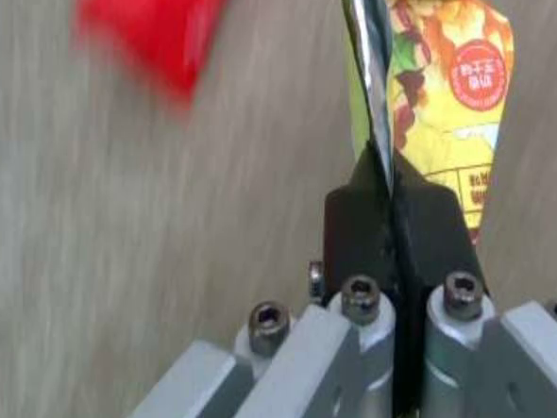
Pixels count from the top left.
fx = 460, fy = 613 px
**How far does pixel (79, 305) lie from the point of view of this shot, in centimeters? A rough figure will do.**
28 centimeters.

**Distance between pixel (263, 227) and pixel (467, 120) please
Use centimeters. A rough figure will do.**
14 centimeters.

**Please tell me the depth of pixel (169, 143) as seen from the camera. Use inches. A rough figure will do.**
11 inches.

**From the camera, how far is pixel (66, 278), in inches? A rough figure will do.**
11 inches.

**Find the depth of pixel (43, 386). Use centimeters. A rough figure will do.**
27 centimeters.

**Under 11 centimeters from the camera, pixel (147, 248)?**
No.

